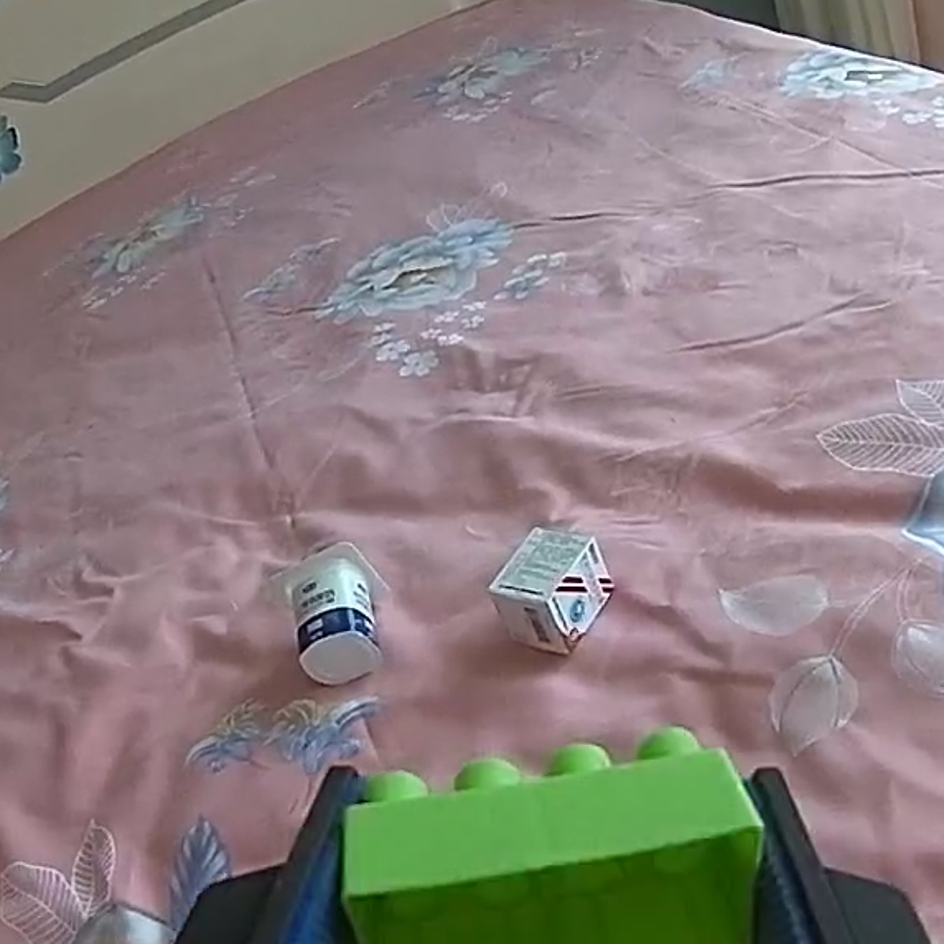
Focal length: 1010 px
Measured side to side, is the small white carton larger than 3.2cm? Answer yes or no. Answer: yes
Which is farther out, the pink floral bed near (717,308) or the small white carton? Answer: the pink floral bed
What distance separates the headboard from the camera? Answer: ~180.2cm
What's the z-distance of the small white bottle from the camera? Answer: ~59.5cm
